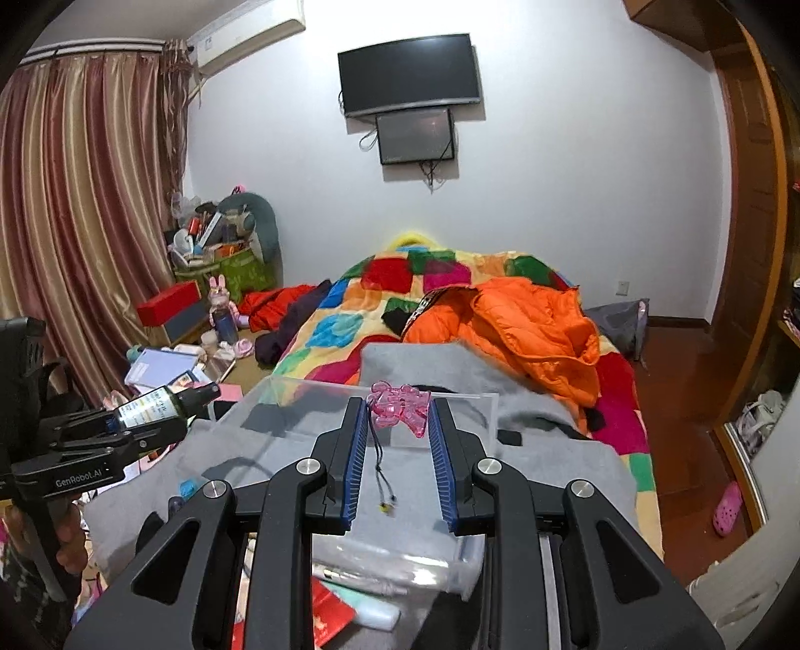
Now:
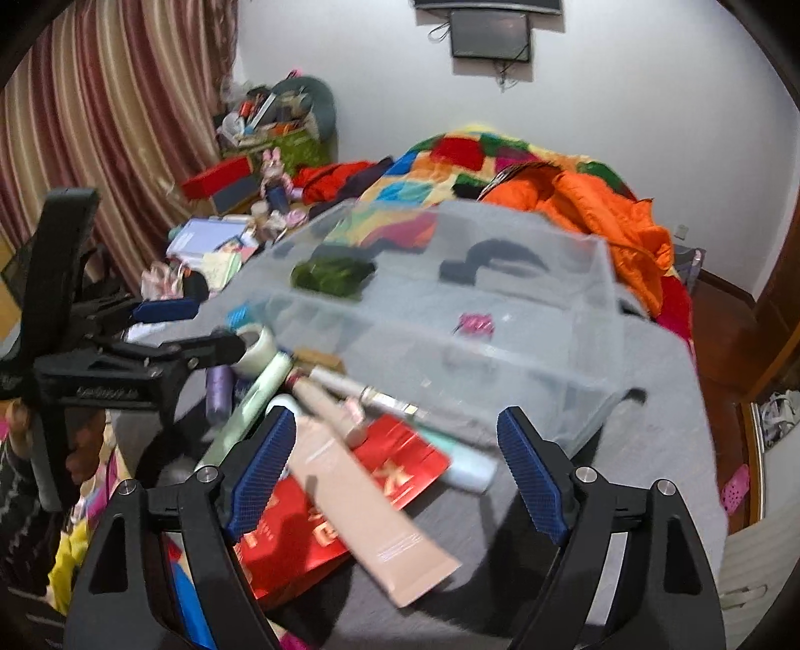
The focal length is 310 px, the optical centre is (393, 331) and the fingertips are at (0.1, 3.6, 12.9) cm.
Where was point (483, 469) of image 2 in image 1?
[389, 612]
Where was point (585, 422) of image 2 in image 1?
[470, 585]
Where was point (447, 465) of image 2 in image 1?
[357, 614]
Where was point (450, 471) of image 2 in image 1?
[360, 617]
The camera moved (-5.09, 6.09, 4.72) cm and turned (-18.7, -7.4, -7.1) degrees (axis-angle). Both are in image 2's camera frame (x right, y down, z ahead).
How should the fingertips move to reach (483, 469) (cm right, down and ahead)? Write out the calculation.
Match in image 1: (389, 612)
Lens distortion: too large to triangulate
Depth by eye ≈ 15.0 cm
Right of the camera ≈ 4.8 cm
Down from the camera ≈ 7.4 cm
From the fingertips = (right, down, depth) − fingertips = (4.8, 7.4, 15.0) − (0.1, 3.6, 12.9) = (4.7, 3.8, 2.1) cm
Would the fingertips close on that exact spot? no
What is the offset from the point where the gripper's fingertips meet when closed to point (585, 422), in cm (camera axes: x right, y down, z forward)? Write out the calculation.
Match in image 1: (470, 585)
Lens distortion: too large to triangulate
Depth by eye ≈ 12.9 cm
Right of the camera ≈ 9.7 cm
Down from the camera ≈ 4.5 cm
From the fingertips = (right, down, depth) − fingertips = (9.7, 4.5, 12.9) − (0.1, 3.6, 12.9) = (9.6, 0.9, 0.0) cm
Would the fingertips close on that exact spot? no
